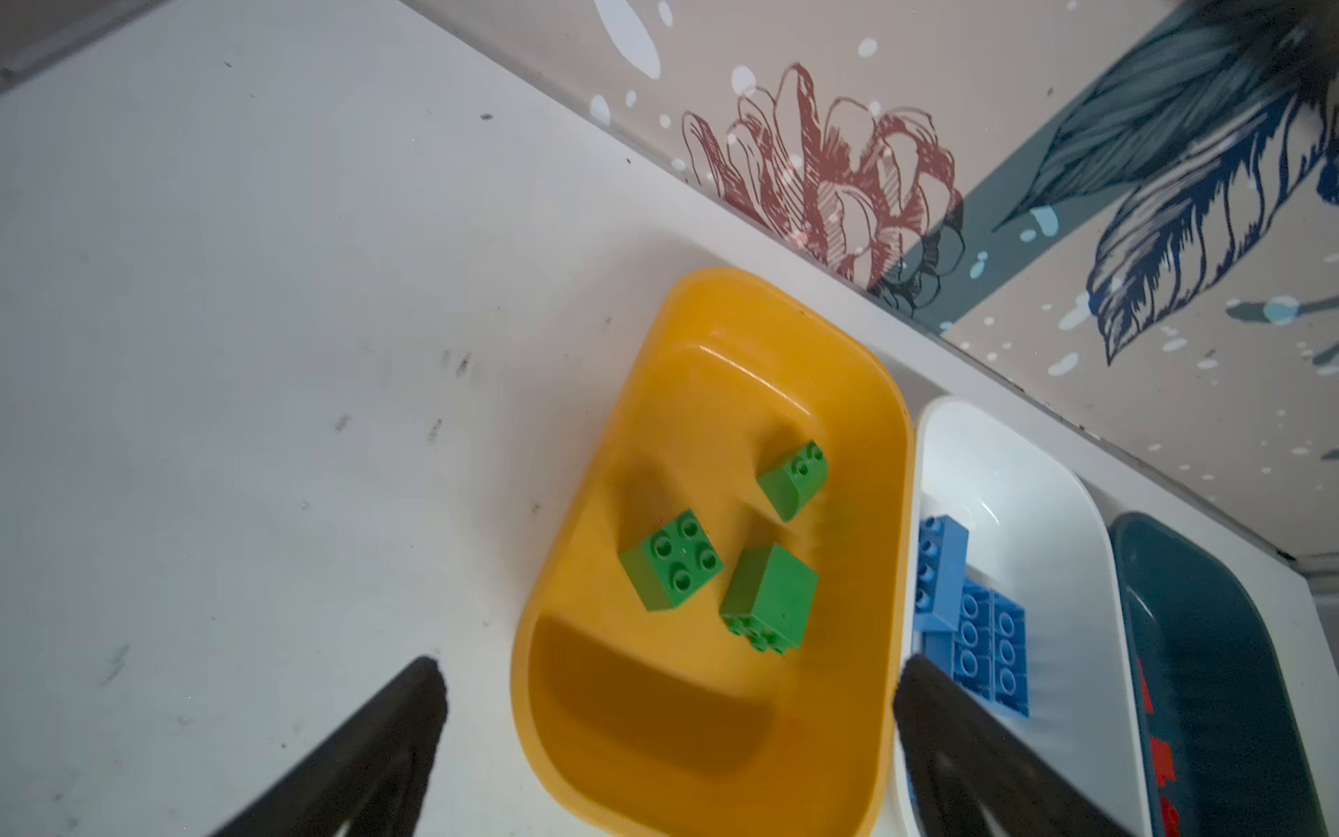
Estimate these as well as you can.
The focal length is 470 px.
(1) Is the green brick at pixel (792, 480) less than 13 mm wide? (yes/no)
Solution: No.
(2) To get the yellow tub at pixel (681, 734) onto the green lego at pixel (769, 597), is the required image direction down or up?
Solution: Up.
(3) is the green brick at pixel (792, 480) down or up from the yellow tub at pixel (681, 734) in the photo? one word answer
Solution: Up.
